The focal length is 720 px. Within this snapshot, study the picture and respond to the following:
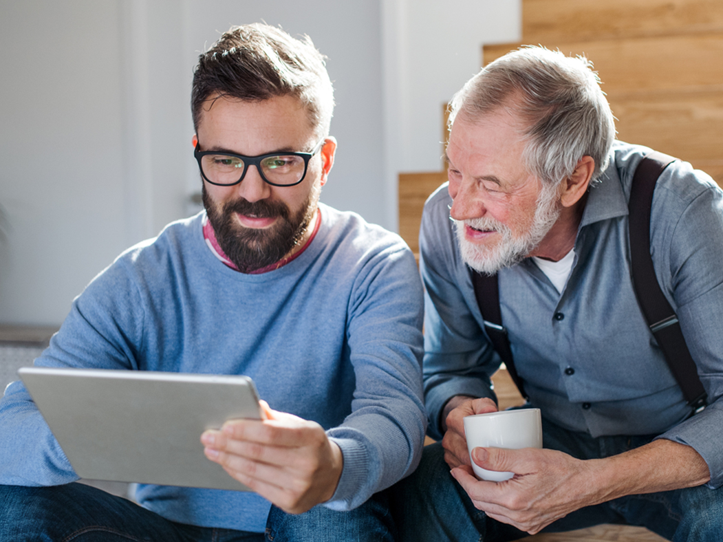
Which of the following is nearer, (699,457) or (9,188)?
(699,457)

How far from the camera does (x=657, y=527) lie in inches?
48.5

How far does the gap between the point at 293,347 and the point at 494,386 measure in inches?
24.3

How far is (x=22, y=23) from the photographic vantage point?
10.4ft

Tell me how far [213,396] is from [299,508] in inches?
7.4

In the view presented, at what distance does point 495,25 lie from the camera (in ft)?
8.78

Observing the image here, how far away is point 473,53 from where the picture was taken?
270cm

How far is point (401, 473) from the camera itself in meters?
1.00

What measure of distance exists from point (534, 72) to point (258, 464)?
82cm

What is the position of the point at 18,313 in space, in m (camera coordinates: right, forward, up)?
(-1.57, 3.34, -0.19)

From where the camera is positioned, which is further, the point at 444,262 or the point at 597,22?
the point at 597,22

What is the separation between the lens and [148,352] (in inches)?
50.1

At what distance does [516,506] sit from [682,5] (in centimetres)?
204

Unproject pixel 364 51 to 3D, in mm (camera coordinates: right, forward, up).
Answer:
(16, 3052, 931)

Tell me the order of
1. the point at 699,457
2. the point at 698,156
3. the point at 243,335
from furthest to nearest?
the point at 698,156 → the point at 243,335 → the point at 699,457

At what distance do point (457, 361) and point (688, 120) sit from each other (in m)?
1.19

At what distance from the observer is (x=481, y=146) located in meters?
1.22

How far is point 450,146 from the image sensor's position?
49.3 inches

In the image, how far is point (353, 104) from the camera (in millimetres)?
3082

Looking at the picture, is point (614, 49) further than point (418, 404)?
Yes

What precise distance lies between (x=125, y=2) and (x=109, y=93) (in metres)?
0.38

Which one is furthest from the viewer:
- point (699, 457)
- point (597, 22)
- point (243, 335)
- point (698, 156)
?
point (597, 22)

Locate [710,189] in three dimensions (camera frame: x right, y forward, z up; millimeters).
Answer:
(600, 1211, 140)
